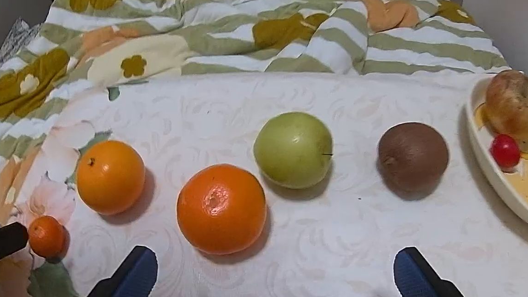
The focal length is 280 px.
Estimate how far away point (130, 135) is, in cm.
25.1
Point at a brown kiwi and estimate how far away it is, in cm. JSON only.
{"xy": [413, 160], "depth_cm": 18.0}
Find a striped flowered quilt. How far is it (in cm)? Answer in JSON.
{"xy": [227, 27], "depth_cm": 66.1}
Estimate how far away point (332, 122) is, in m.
0.246
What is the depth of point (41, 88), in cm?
62.6
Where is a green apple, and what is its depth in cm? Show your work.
Position in the image: (292, 150)
Endpoints: (253, 151), (332, 151)
Size in the image = 332 - 253 = 79 px
True size: about 5.4 cm
Depth = focal length * true size / size in the image = 280 * 5.4 / 79 = 19.1 cm
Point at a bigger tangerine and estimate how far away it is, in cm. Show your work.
Position in the image: (221, 209)
Endpoints: (215, 165), (228, 255)
Size in the image = sqrt((228 - 215)^2 + (255 - 165)^2) = 91 px
True size: about 5.6 cm
Depth = focal length * true size / size in the image = 280 * 5.6 / 91 = 17.2 cm
